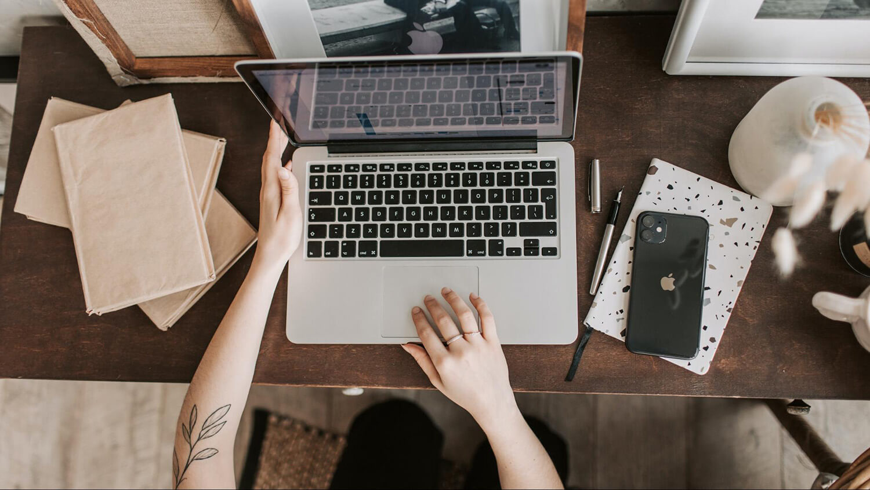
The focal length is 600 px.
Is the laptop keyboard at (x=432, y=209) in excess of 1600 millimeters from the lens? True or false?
false
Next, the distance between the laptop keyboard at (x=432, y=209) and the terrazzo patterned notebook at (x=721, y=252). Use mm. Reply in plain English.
Around 301 millimeters, point to point.
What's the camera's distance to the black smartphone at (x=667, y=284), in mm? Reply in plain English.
Close to 610 millimeters.
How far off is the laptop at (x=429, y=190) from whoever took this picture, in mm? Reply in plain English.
The laptop at (x=429, y=190) sits about 642 millimeters away.
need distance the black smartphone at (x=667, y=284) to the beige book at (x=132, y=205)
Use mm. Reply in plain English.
I'd say 562 millimeters.
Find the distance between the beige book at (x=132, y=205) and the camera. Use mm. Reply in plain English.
Depth: 631 millimeters.
